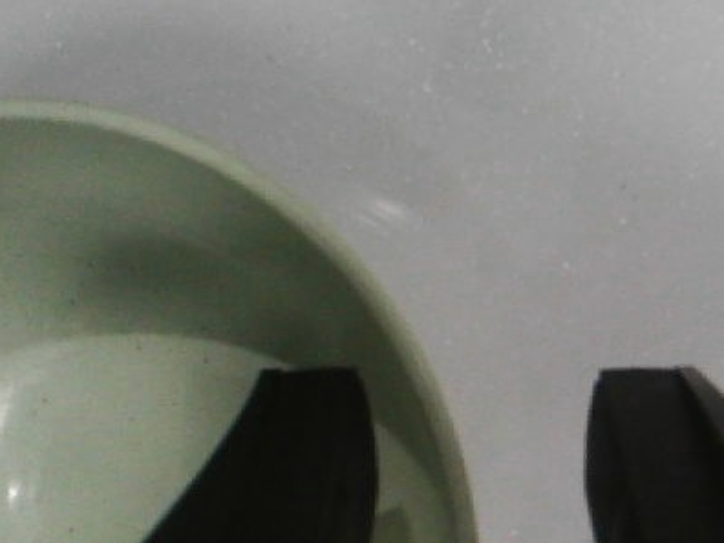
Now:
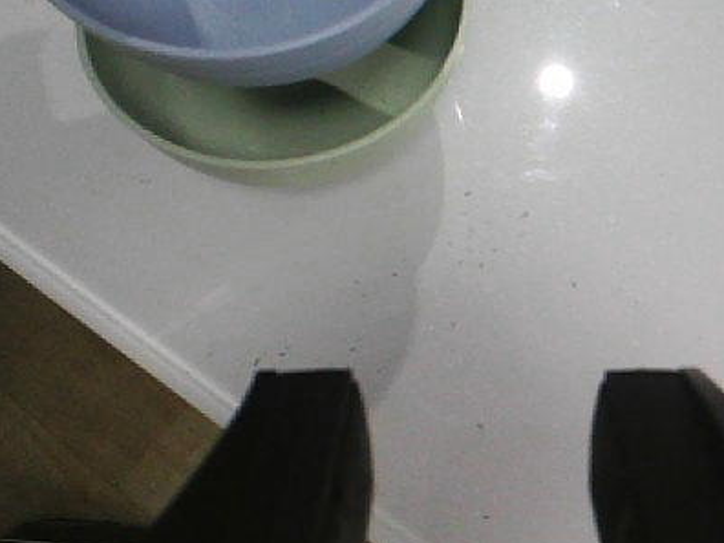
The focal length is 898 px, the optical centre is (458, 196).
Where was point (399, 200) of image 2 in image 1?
out of view
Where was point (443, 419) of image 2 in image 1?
out of view
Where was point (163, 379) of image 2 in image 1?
out of view
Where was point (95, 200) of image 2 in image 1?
out of view
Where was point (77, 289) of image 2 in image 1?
out of view
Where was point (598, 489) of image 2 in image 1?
on the gripper
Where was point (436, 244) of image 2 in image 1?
out of view
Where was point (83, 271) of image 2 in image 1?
out of view
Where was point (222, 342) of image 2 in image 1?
out of view
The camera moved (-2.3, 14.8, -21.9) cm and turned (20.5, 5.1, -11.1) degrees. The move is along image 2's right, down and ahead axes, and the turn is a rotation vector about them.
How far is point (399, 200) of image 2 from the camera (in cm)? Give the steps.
Same point in image 1: out of view, so can't triangulate
Depth by eye ~ 34.4 cm
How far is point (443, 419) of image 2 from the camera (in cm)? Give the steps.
Same point in image 1: out of view, so can't triangulate
Depth by eye ~ 30.9 cm
